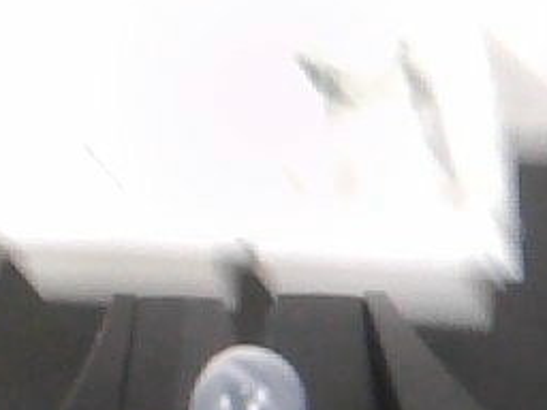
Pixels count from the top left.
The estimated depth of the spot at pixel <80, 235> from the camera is 25.2 in.
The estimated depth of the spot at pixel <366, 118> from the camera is 25.9 in.
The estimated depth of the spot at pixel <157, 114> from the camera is 31.0 in.
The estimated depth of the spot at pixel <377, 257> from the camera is 25.1 in.
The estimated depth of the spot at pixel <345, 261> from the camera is 25.4 in.
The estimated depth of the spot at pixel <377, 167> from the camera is 26.6 in.
